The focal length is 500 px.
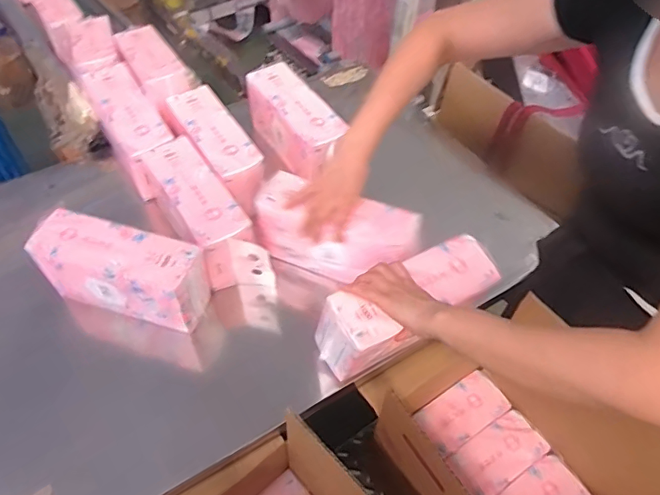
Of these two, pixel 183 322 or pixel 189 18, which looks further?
pixel 189 18

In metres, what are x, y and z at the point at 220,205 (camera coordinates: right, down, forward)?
(-0.175, -0.067, 0.786)

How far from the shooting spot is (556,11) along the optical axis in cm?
63.7

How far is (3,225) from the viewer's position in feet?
2.99

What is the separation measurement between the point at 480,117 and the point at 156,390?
0.84m

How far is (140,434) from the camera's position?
0.72 m

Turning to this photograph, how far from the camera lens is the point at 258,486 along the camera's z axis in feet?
2.53

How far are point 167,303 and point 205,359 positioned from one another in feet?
0.71

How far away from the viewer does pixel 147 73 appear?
3.115 ft

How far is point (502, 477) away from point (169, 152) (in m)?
0.78

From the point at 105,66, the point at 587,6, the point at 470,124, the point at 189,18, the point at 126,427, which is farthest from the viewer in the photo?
the point at 189,18

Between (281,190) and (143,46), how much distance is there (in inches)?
21.39

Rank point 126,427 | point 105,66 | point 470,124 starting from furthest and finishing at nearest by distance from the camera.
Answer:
1. point 470,124
2. point 105,66
3. point 126,427

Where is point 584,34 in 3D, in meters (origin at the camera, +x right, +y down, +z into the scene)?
(0.319, -0.268, 0.632)

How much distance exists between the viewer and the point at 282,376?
794 mm

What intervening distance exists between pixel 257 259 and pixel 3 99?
195.4 centimetres

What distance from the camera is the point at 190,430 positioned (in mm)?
740

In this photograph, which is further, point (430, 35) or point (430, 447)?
point (430, 35)

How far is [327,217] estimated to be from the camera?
78.0 centimetres

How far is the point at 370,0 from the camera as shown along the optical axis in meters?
1.81

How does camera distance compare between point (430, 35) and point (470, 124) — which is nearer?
point (430, 35)

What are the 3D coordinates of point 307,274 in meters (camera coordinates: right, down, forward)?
(-0.041, 0.048, 0.877)

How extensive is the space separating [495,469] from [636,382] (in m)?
0.48
